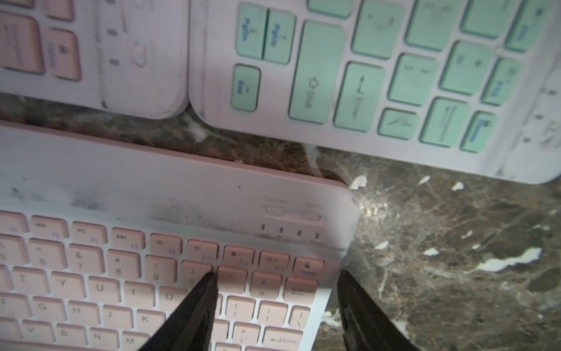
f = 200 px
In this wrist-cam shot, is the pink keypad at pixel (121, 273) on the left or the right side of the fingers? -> Left!
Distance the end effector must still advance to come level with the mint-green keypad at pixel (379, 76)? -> 0.013 meters.
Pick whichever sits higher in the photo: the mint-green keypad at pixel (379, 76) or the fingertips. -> The mint-green keypad at pixel (379, 76).
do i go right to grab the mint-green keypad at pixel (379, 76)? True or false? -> true
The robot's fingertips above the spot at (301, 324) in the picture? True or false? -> True.
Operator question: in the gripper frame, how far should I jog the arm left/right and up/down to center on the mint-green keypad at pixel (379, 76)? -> Right by 0.036 meters / up by 0.084 meters.
